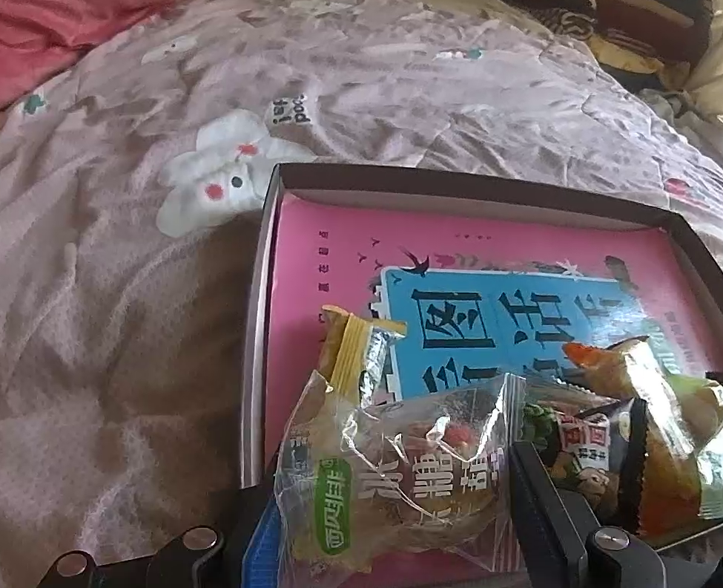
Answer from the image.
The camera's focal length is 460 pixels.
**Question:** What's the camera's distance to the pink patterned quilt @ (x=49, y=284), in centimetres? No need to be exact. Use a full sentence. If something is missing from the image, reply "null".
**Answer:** From the lens, the pink patterned quilt @ (x=49, y=284) is about 20 centimeters away.

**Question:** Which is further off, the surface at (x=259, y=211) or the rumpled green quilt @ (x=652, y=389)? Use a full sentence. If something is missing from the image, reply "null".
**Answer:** null

